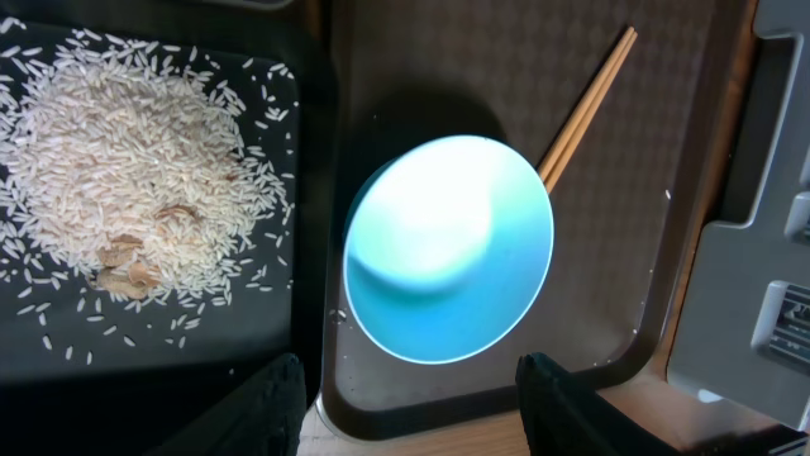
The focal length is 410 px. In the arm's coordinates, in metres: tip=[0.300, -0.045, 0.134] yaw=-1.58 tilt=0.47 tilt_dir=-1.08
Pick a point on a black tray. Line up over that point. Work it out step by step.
Black tray: at (110, 413)
Where the gripper would land: (301, 236)
Gap right in the image ≈ -0.095 m
Gap up in the image ≈ -0.079 m
Image right, in the arm's axes = (cos(yaw), sin(yaw)) = (cos(-1.58), sin(-1.58)) = (-0.009, -1.000)
Image up, in the arm's axes = (-sin(yaw), cos(yaw)) = (1.000, -0.009)
Move = gap right × image right + gap up × image up = -0.095 × (-0.009, -1.000) + (-0.079) × (1.000, -0.009) = (-0.078, 0.096) m
New position = tip + move = (0.300, -0.045) + (-0.078, 0.096) = (0.222, 0.051) m
Length of the move = √((-0.078)² + 0.096²) = 0.124 m
Lined up already (within 0.02 m)? 0.124 ≥ 0.02, so no
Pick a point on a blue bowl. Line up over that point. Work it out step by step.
Blue bowl: at (451, 233)
Where the gripper would land: (301, 236)
Gap right in the image ≈ 0.090 m
Gap up in the image ≈ -0.007 m
Image right, in the arm's axes = (cos(yaw), sin(yaw)) = (cos(-1.58), sin(-1.58)) = (-0.009, -1.000)
Image up, in the arm's axes = (-sin(yaw), cos(yaw)) = (1.000, -0.009)
Move = gap right × image right + gap up × image up = 0.090 × (-0.009, -1.000) + (-0.007) × (1.000, -0.009) = (-0.008, -0.090) m
New position = tip + move = (0.300, -0.045) + (-0.008, -0.090) = (0.292, -0.135) m
Length of the move = √((-0.008)² + (-0.090)²) = 0.090 m
Lined up already (within 0.02 m)? 0.090 ≥ 0.02, so no
